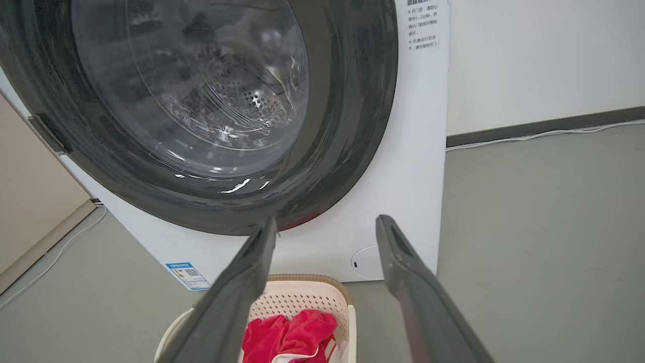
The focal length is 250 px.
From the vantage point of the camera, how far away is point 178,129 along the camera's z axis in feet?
1.410

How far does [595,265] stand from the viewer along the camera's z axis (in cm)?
45.8

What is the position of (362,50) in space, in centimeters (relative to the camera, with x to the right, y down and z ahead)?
(4.5, -17.8, 28.7)

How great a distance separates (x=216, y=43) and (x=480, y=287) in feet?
2.067

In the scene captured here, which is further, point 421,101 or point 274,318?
point 274,318

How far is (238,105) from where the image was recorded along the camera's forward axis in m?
0.404

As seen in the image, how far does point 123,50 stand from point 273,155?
0.272 meters

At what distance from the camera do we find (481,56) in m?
0.806

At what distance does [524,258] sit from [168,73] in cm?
75.0

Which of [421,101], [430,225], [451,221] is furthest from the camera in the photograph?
[451,221]

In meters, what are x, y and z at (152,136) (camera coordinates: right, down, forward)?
(-0.298, -0.115, 0.426)

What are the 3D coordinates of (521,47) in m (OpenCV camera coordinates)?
(0.646, -0.508, 0.780)

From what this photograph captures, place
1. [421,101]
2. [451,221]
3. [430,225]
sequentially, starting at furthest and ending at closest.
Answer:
[451,221] > [430,225] > [421,101]

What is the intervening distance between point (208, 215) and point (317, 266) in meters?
0.249

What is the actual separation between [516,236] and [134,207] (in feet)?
2.729

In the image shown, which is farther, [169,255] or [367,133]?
[169,255]

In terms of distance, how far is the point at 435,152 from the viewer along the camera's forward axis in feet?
1.197

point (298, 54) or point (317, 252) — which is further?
point (317, 252)

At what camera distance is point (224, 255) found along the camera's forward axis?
0.556 metres

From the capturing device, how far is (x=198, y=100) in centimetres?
40.6

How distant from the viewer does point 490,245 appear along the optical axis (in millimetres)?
555

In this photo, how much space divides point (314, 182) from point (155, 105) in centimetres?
29.9

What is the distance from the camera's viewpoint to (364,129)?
0.339m
